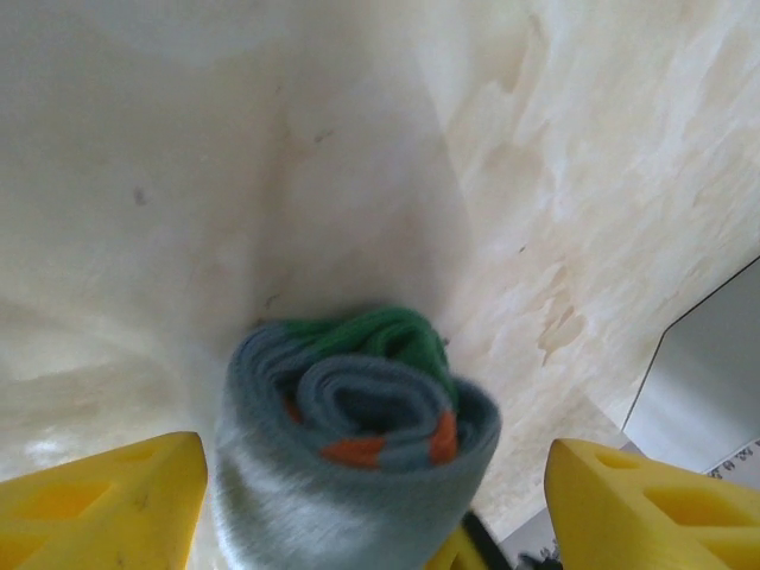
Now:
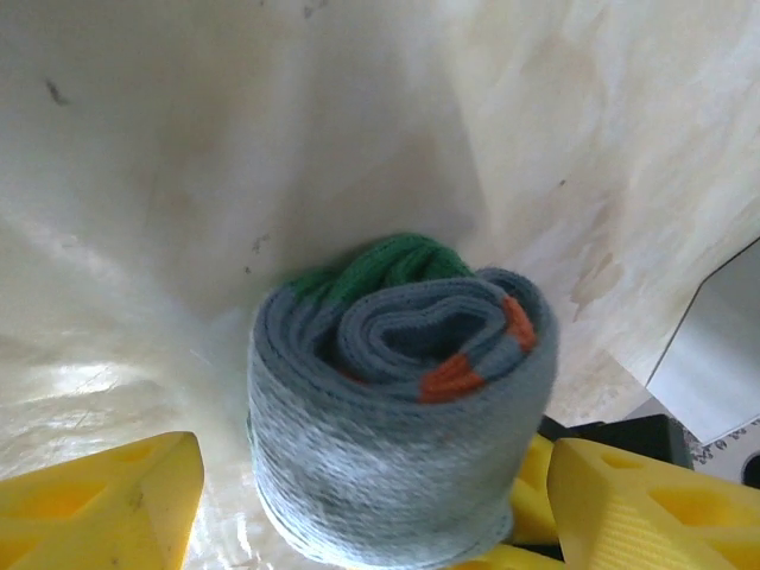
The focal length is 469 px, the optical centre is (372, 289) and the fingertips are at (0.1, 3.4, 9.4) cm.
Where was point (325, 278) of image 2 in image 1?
[319, 329]
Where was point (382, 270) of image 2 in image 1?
[366, 335]
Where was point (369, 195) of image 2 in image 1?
[362, 261]
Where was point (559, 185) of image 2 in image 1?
[520, 251]
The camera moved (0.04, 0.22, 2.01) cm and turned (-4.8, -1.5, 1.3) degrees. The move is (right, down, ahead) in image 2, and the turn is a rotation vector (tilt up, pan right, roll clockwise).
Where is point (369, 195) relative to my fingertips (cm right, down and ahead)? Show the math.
Same point in image 1: (362, 261)
Lens distortion: small
With the camera's turn undone = (362, 261) rotated by (4.8, 1.5, -1.3) degrees = (373, 221)
Disparity in y = 221 − 195 = 26 px
Pixels from centre = 221 − 289 = -68 px
Depth = (focal length × move down − pixels from centre × move ahead) ÷ disparity = (469 × 0.22 − (-68) × 2.01) ÷ 26 = (103.18 − (-136.68)) ÷ 26 = 239.86 ÷ 26 = 9.2 cm
Right of the camera = (x − centre x) × depth ÷ focal length = (369 − 372) × 9.2 ÷ 469 = -0.1 cm
Down from the camera = (y − centre y) × depth ÷ focal length = (195 − 289) × 9.2 ÷ 469 = -1.8 cm
Offset = (right, down, depth) − fingertips = (-0.1, -1.8, 9.2) − (0.1, 3.4, 9.4) = (-0.2, -5.2, -0.2) cm
Between the fingers? no
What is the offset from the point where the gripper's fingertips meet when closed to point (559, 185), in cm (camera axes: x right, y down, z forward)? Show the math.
Same point in image 1: (520, 251)
Lens distortion: small
With the camera's turn undone = (520, 251) rotated by (4.8, 1.5, -1.3) degrees = (534, 207)
Disparity in x = 534 − 559 = -25 px
Pixels from centre = 534 − 372 = 162 px
Depth = (focal length × move right − pixels from centre × move ahead) ÷ disparity = (469 × 0.04 − 162 × 2.01) ÷ (-25) = (18.76 − 325.62) ÷ (-25) = -306.86 ÷ (-25) = 12.3 cm
Right of the camera = (x − centre x) × depth ÷ focal length = (559 − 372) × 12.3 ÷ 469 = 4.9 cm
Down from the camera = (y − centre y) × depth ÷ focal length = (185 − 289) × 12.3 ÷ 469 = -2.7 cm
Offset = (right, down, depth) − fingertips = (4.9, -2.7, 12.3) − (0.1, 3.4, 9.4) = (4.8, -6.1, 2.9) cm
Between the fingers? no
